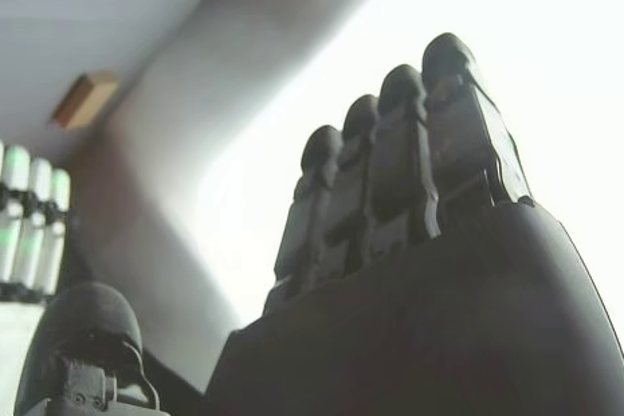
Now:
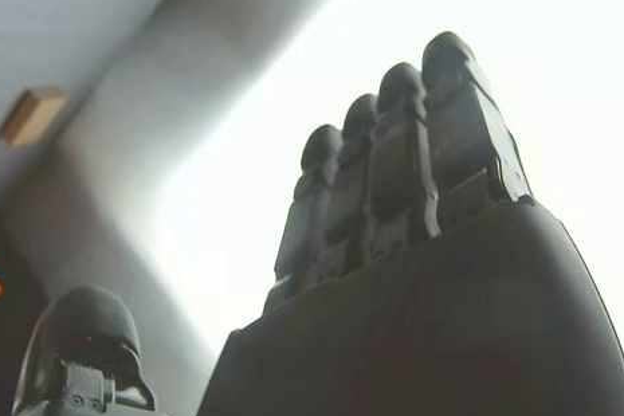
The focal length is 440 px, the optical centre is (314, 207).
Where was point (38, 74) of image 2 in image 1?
[94, 59]
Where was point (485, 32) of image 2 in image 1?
[541, 23]
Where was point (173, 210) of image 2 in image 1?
[216, 193]
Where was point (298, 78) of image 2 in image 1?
[346, 66]
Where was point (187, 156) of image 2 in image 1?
[231, 141]
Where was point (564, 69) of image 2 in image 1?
[621, 62]
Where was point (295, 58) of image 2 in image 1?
[344, 46]
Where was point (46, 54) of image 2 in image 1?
[103, 39]
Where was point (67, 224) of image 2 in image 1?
[112, 204]
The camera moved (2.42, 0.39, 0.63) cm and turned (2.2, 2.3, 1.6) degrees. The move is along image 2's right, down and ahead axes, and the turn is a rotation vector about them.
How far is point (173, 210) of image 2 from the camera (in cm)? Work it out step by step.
In image 1: (216, 193)
Lens distortion: small
With the camera's turn undone = (216, 193) rotated by (-2.2, -2.3, -1.6) degrees = (197, 213)
Shift in x = 197 − 173 = 24 px
Pixels from centre = 197 − 314 = -117 px
Depth = (focal length × move right − pixels from centre × move ahead) ÷ shift = (440 × 2.42 − (-117) × 0.63) ÷ 24 = (1064.8 − (-73.71)) ÷ 24 = 1138.51 ÷ 24 = 47.4 cm
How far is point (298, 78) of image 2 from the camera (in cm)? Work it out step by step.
In image 1: (346, 66)
Lens distortion: small
With the camera's turn undone = (346, 66) rotated by (-2.2, -2.3, -1.6) degrees = (324, 84)
Shift in x = 324 − 298 = 26 px
Pixels from centre = 324 − 314 = 10 px
Depth = (focal length × move right − pixels from centre × move ahead) ÷ shift = (440 × 2.42 − 10 × 0.63) ÷ 26 = (1064.8 − 6.3) ÷ 26 = 1058.5 ÷ 26 = 40.7 cm
